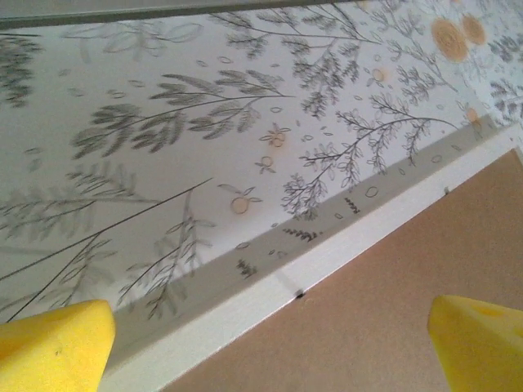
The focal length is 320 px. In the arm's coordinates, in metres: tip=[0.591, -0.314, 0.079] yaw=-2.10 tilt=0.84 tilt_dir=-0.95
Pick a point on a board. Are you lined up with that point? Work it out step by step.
Board: pixel (409, 269)
Where the gripper would land if it went straight down: (222, 306)
Error right in the image ~ 0.111 m
Error up in the image ~ 0.018 m
Image right, in the arm's axes = (cos(yaw), sin(yaw)) = (cos(-2.10), sin(-2.10)) = (-0.505, -0.863)
Image up, in the arm's axes = (-sin(yaw), cos(yaw)) = (0.863, -0.505)
Move = error right * image right + error up * image up = 0.111 * (-0.505, -0.863) + 0.018 * (0.863, -0.505) = (-0.041, -0.105) m
Target = tip + move = (0.591, -0.314) + (-0.041, -0.105) = (0.550, -0.419) m
Length of the move = sqrt((-0.041)**2 + (-0.105)**2) = 0.113 m
Lined up (within 0.02 m)? 0.113 >= 0.02, so no
